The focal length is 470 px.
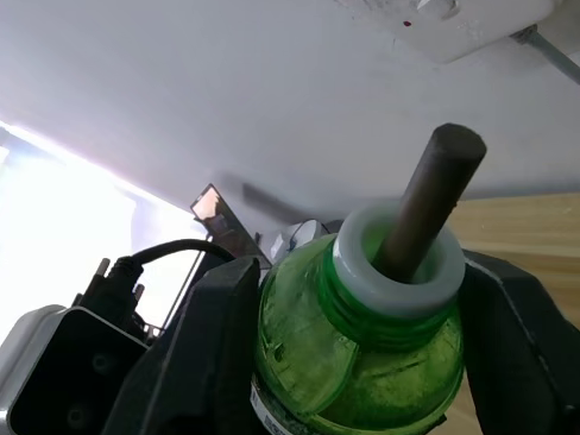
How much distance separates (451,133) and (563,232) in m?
0.354

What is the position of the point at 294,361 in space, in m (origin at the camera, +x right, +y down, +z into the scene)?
(0.001, 0.025, 0.081)

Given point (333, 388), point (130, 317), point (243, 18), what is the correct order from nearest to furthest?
point (333, 388) < point (130, 317) < point (243, 18)

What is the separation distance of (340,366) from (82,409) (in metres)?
0.099

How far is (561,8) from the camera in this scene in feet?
0.687

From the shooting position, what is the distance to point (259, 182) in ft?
2.741

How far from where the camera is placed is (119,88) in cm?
64.8

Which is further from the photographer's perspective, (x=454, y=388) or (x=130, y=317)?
(x=130, y=317)

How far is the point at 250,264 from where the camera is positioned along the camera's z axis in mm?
88

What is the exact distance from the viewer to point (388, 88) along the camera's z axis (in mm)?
355

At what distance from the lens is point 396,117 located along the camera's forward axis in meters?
0.395

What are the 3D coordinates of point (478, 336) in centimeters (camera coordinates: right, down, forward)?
(3.4, 2.1, 8.0)

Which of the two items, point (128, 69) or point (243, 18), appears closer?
point (243, 18)

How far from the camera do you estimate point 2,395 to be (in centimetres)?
12.9

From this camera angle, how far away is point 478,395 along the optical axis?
7.9cm

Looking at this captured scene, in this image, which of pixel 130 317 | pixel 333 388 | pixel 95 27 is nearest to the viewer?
pixel 333 388

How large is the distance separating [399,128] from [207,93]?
0.240 m

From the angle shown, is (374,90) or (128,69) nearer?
(374,90)

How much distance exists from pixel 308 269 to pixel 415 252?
0.023 meters

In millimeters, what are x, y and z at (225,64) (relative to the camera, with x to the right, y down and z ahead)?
(-61, -146, 445)

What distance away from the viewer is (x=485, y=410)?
0.076 meters

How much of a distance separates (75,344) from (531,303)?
12.9 centimetres

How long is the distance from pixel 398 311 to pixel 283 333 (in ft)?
0.073
